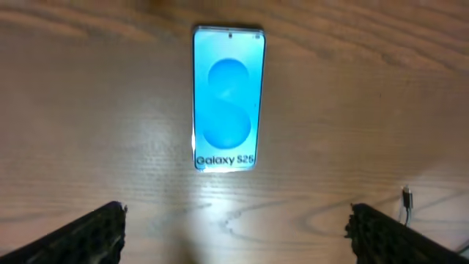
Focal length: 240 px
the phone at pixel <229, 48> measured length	6 inches
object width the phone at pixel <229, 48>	3 inches
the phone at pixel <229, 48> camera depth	9 inches
